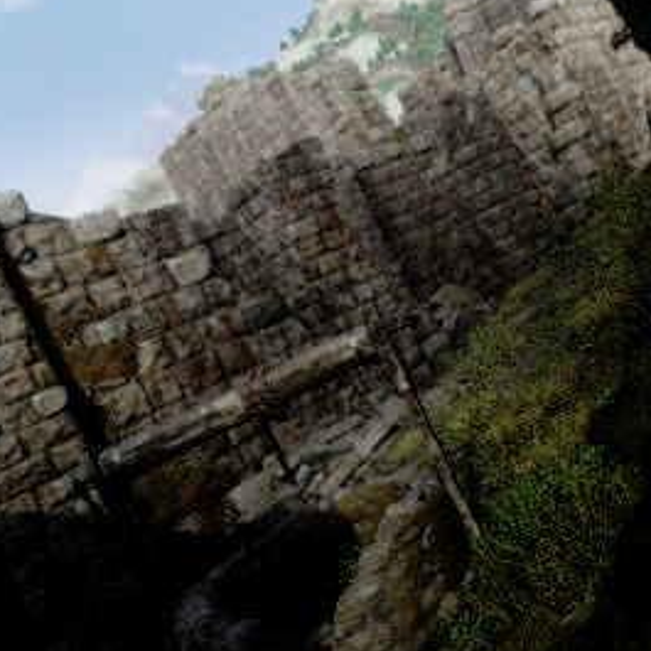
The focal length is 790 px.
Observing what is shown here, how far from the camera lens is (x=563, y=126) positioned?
18130 mm

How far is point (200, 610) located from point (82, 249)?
7.00 metres

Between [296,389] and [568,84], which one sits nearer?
[296,389]

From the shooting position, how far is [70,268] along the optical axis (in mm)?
11216

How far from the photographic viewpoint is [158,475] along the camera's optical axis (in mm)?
11045

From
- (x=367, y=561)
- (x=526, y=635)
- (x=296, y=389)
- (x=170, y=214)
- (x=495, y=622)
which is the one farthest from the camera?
(x=170, y=214)

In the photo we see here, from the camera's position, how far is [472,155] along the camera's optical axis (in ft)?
50.3

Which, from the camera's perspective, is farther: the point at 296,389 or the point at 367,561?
the point at 296,389

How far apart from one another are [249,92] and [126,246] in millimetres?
19330

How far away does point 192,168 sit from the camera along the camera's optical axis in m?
34.3

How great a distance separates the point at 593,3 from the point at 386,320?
12.7m

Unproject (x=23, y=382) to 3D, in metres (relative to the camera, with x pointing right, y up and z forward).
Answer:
(-3.43, -0.64, 10.25)

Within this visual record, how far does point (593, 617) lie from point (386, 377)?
9.38 metres

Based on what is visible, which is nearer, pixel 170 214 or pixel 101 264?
pixel 101 264

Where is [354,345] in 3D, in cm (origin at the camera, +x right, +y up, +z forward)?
(22, -13, 553)

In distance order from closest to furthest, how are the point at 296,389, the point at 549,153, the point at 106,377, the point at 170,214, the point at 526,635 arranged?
1. the point at 526,635
2. the point at 296,389
3. the point at 106,377
4. the point at 170,214
5. the point at 549,153

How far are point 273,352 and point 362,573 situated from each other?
7758mm

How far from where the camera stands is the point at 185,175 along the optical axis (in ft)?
113

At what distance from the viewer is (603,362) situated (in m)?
7.10

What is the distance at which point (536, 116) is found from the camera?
801 inches

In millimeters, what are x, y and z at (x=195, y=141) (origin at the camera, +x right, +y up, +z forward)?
(-5098, 7512, 33448)

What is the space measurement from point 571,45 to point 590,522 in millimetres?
17777

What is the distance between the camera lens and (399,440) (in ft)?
32.5
